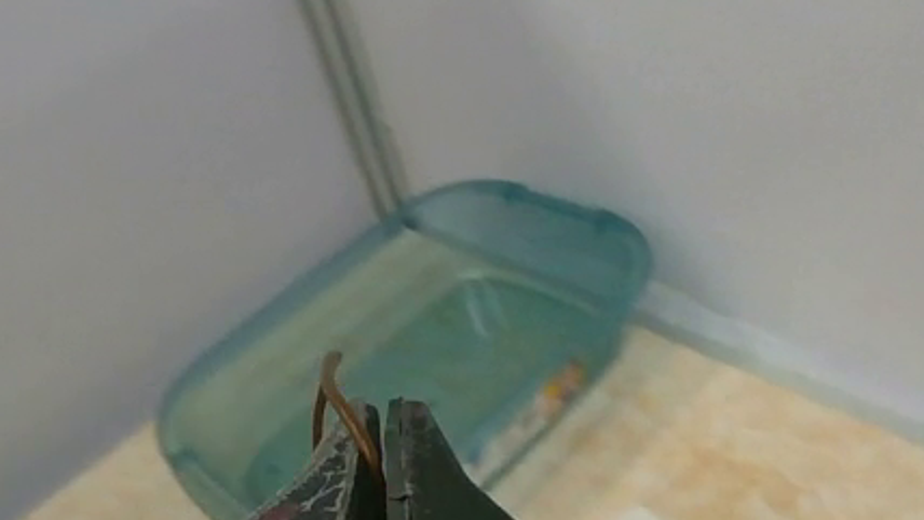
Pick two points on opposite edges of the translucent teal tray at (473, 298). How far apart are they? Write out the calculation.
True size ≈ 37.4 cm
Edges: (210, 512), (621, 218)
Apparent size = √((621 − 210)² + (512 − 218)²) = 505 px
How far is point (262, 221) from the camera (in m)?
0.89
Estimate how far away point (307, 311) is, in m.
0.87
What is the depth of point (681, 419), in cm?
65.9
